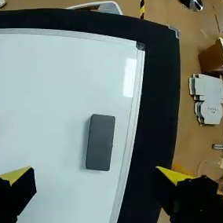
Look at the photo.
width (the eraser at (102,142)) = 5.0 cm
the eraser at (102,142) length estimate = 10.7 cm
